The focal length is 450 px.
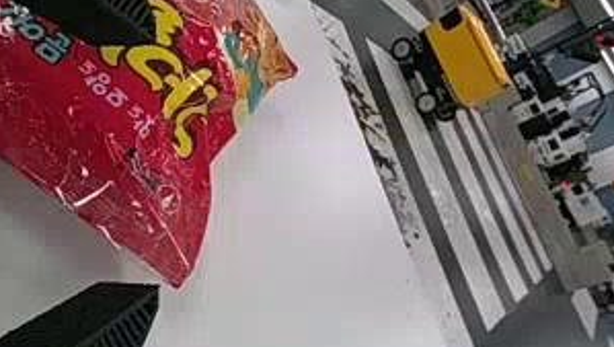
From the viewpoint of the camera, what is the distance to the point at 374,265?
1.467 ft

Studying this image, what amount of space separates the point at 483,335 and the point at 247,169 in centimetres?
274.5

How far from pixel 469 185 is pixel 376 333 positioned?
379.6cm

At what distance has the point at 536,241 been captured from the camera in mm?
5301

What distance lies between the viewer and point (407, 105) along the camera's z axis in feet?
11.428

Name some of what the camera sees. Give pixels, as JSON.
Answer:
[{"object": "red bag", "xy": [87, 111]}]

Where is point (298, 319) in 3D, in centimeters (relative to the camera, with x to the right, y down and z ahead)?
(-0.6, 10.7, 33.0)

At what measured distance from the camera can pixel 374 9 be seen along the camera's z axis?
397.3 cm

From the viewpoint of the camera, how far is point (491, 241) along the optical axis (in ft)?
12.190

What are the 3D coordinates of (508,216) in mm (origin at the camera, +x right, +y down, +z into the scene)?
(2106, 451, 4593)

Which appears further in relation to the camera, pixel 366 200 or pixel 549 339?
pixel 549 339

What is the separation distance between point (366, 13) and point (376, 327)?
3.664 m

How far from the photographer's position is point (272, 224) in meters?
0.353

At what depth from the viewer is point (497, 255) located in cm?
365.8

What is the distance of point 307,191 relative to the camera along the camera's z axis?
1.349ft

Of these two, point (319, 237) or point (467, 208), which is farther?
point (467, 208)

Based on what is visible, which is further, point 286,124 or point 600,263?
point 600,263

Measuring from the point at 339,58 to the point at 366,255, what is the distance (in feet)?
8.053
